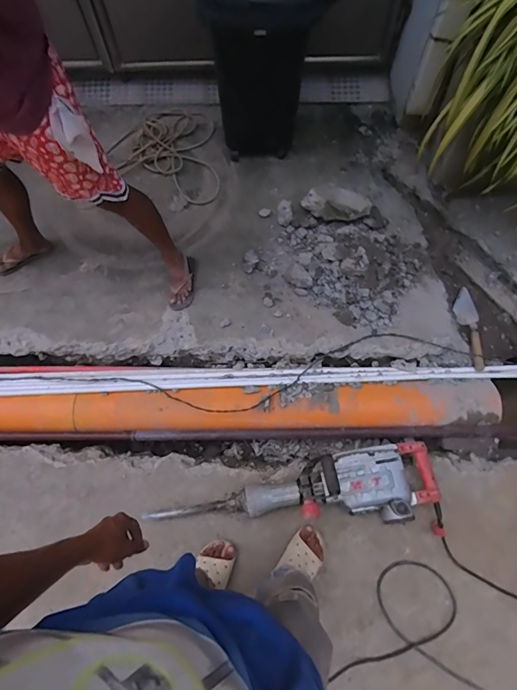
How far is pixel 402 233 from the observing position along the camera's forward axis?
163.1 centimetres

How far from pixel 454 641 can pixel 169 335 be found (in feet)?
4.226

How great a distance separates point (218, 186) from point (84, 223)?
56.0cm

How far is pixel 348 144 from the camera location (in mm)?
1733

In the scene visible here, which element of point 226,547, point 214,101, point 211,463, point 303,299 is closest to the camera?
point 226,547

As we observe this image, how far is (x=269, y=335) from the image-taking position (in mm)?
1469

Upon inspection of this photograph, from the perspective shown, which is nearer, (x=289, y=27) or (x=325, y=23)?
(x=289, y=27)

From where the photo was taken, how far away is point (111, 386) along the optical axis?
1482 millimetres

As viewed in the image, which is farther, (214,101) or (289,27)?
(214,101)

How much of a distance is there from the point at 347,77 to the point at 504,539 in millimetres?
1894

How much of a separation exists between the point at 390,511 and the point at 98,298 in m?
1.261

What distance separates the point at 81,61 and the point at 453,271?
1.855 meters

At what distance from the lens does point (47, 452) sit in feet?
4.416

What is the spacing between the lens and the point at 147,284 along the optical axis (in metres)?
1.541

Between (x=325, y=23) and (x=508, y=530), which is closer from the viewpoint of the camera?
(x=508, y=530)

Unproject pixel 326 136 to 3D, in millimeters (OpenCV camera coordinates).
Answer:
(298, -910, 1742)

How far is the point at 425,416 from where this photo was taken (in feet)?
4.564

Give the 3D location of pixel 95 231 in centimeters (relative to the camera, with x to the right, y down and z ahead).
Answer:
(-64.5, -44.8, 158.0)

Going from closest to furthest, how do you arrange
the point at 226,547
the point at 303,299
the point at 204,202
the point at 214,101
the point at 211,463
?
the point at 226,547 → the point at 211,463 → the point at 303,299 → the point at 204,202 → the point at 214,101

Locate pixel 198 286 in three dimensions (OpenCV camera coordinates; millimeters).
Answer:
(-233, -227, 1558)

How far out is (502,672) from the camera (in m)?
1.086

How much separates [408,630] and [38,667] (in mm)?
1196

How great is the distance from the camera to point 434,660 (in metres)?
1.103
